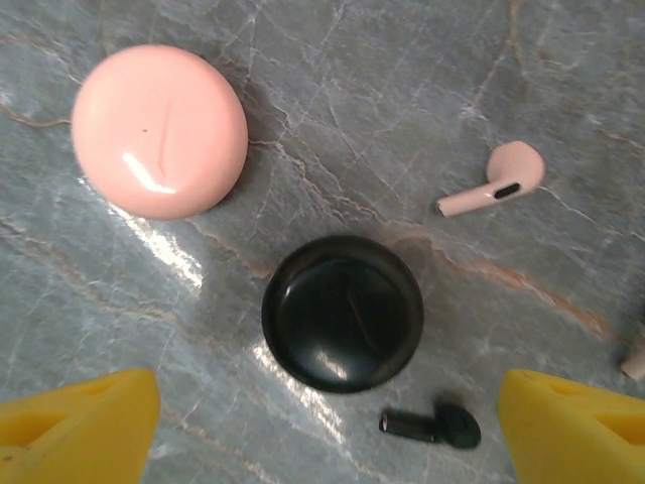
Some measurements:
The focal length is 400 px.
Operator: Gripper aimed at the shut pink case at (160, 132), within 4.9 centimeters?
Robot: no
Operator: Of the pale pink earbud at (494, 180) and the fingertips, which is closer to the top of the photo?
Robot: the pale pink earbud at (494, 180)
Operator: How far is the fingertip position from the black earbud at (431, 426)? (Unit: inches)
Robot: 2.5 inches
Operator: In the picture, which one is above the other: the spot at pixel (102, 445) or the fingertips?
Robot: the fingertips
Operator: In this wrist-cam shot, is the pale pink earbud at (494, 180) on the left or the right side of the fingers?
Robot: right
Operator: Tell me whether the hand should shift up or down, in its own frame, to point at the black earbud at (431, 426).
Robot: down
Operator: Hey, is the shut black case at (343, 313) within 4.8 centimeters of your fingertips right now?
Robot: yes
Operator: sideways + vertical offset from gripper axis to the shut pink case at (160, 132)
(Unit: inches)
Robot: 1.8 inches to the left, 2.0 inches up
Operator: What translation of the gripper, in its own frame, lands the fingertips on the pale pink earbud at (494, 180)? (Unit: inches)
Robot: 2.0 inches to the right, 1.4 inches up, 1.9 inches forward
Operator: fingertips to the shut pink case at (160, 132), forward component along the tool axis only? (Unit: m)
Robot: 0.042 meters
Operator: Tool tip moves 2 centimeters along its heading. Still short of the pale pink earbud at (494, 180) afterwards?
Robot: yes
